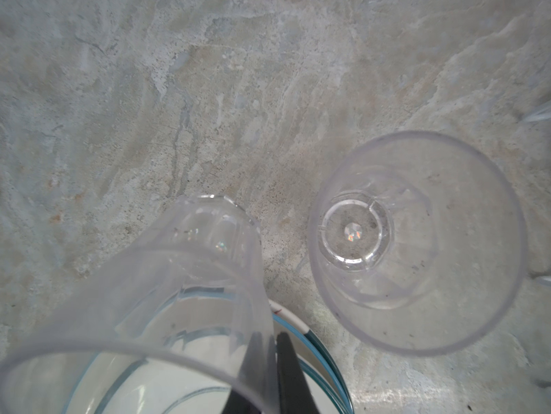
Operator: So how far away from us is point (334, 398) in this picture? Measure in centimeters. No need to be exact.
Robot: Estimated at 13 cm.
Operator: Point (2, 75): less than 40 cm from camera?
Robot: yes
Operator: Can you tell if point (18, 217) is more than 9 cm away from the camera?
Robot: yes
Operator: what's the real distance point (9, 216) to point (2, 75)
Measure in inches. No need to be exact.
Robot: Estimated: 5 in.
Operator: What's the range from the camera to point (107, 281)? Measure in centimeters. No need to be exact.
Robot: Somewhere near 18 cm.
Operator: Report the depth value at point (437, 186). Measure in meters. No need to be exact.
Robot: 0.18 m from the camera.
